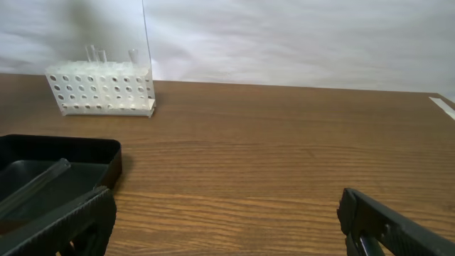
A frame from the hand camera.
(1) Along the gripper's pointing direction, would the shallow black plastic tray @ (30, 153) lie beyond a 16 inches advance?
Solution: No
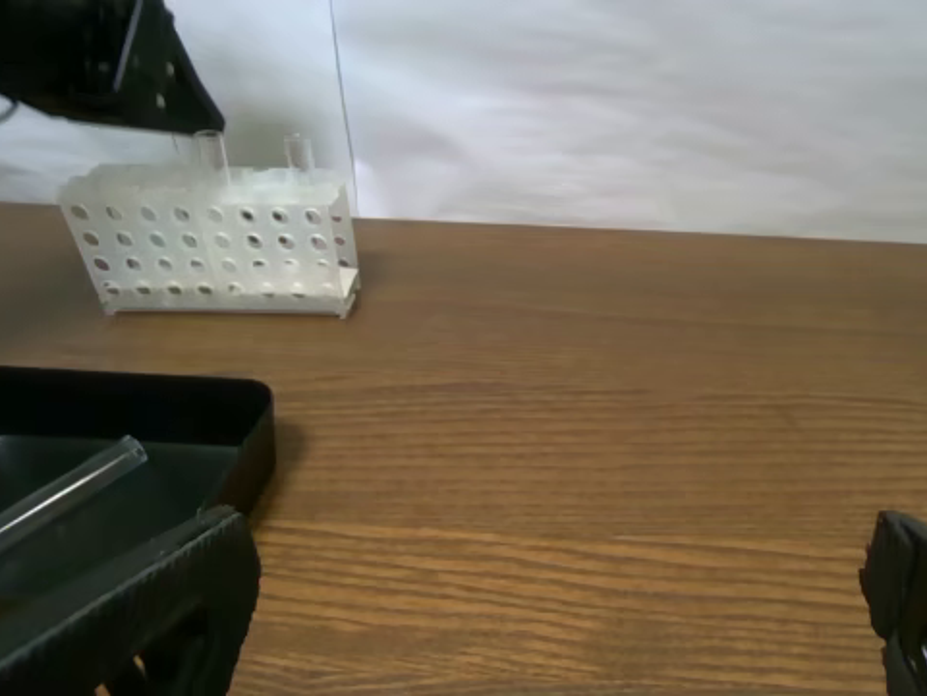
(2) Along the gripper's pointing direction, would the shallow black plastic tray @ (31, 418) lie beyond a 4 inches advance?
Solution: Yes
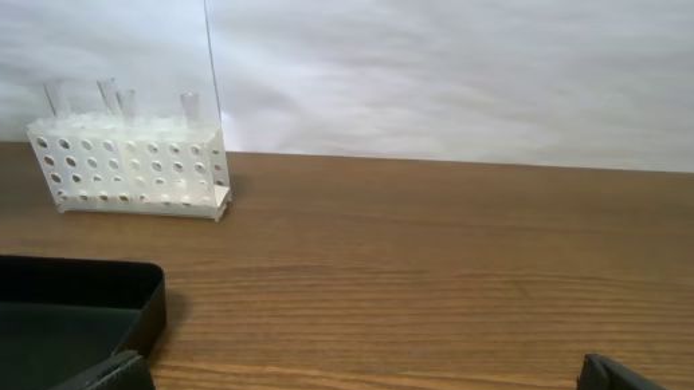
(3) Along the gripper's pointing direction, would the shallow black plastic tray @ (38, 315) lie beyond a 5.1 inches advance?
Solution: Yes
